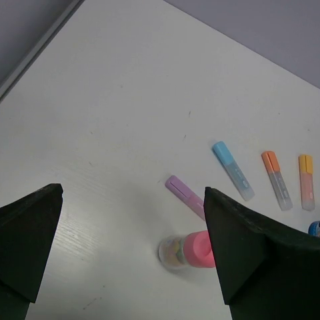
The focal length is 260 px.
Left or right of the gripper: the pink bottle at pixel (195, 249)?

Right

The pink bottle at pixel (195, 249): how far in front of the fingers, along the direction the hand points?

1.2 in

